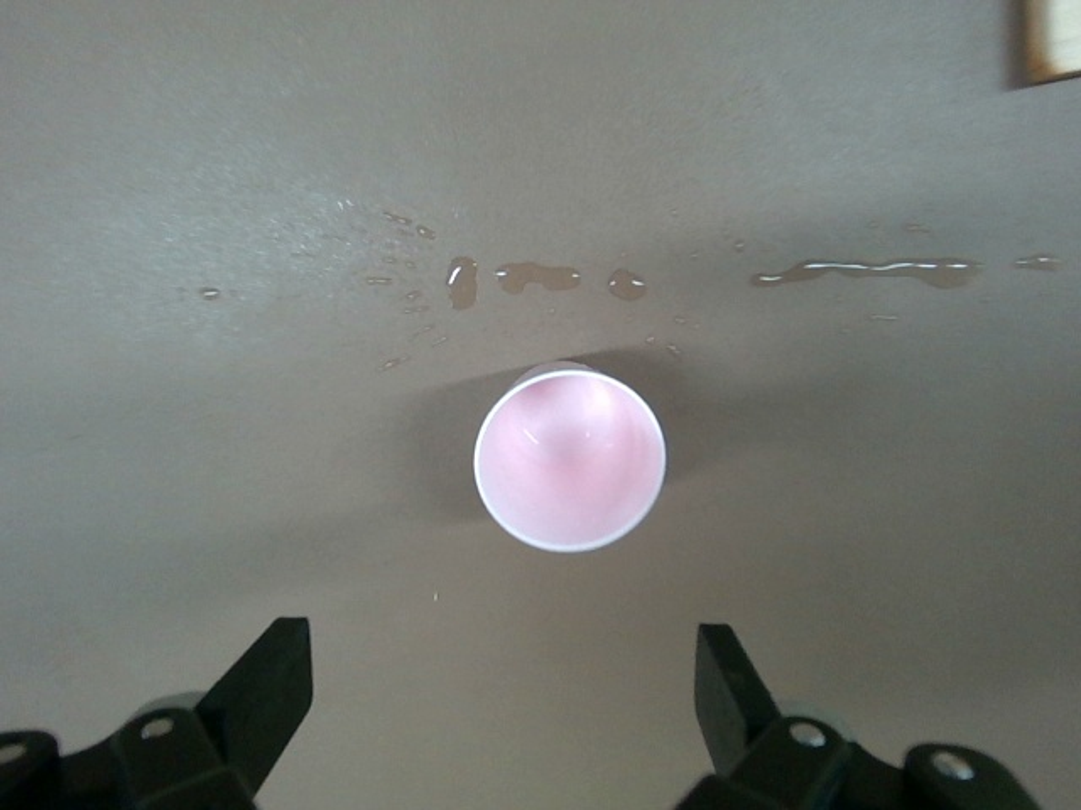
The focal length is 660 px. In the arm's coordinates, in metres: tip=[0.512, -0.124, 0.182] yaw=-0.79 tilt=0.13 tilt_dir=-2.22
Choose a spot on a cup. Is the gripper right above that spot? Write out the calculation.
Cup: pixel (568, 456)
Where the gripper would land: (516, 497)
Error right in the picture ≈ 0.026 m
Error up in the picture ≈ -0.002 m
Picture right, in the arm's axes = (cos(yaw), sin(yaw)) = (cos(-0.79), sin(-0.79)) = (0.704, -0.710)
Picture up, in the arm's axes = (-sin(yaw), cos(yaw)) = (0.710, 0.704)
Move = error right · picture right + error up · picture up = 0.026 · (0.704, -0.710) + (-0.002) · (0.710, 0.704) = (0.017, -0.020) m
Goal = tip + move = (0.512, -0.124) + (0.017, -0.020) = (0.529, -0.144) m
Length of the move = √(0.017² + (-0.020)²) = 0.026 m
Lined up (within 0.02 m)? 0.026 ≥ 0.02, so no
